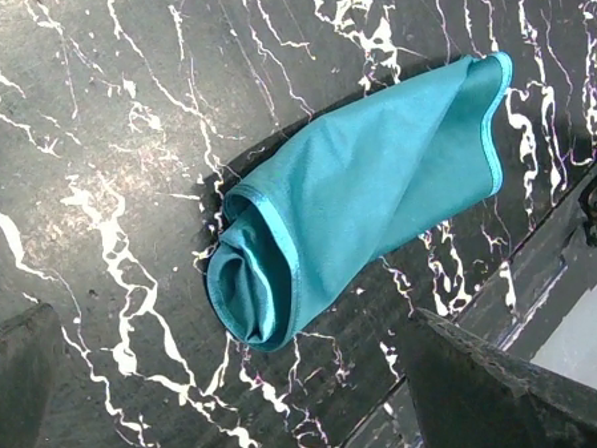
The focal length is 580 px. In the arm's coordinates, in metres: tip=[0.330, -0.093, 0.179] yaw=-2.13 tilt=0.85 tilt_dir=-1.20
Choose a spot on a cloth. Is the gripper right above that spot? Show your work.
Cloth: pixel (387, 166)
Where the gripper would land: (45, 217)
Offset right in the image ≈ 0.209 m
Offset up in the image ≈ 0.016 m
Image right, in the arm's axes = (cos(yaw), sin(yaw)) = (cos(-2.13), sin(-2.13)) = (-0.531, -0.848)
Image up, in the arm's axes = (-sin(yaw), cos(yaw)) = (0.848, -0.531)
Move = offset right × image right + offset up × image up = 0.209 × (-0.531, -0.848) + 0.016 × (0.848, -0.531) = (-0.097, -0.186) m
Target = tip + move = (0.330, -0.093) + (-0.097, -0.186) = (0.233, -0.279) m
Distance to move = √((-0.097)² + (-0.186)²) = 0.210 m
Lined up (within 0.02 m)? 0.210 ≥ 0.02, so no
